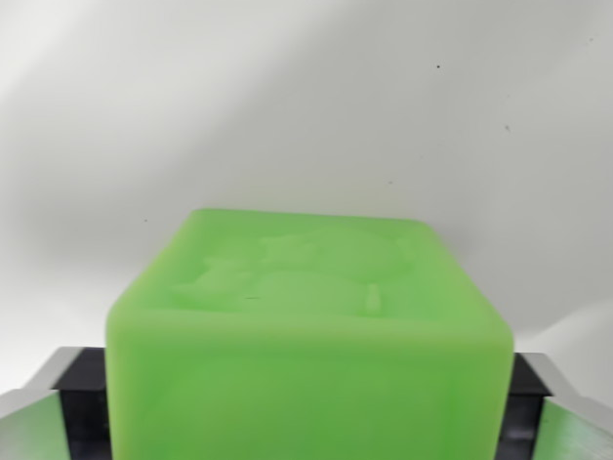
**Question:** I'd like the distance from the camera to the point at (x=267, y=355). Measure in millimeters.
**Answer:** It's about 70 millimeters away.

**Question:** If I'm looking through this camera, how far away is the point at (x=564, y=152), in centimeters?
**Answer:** 10.9 centimeters.

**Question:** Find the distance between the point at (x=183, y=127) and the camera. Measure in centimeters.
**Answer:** Around 10.8 centimeters.

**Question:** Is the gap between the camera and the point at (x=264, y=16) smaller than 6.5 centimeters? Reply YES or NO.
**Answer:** NO.

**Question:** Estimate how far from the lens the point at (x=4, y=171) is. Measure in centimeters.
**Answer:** Roughly 11.1 centimeters.

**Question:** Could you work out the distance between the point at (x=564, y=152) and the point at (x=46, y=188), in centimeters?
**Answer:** Best guess: 11.5 centimeters.

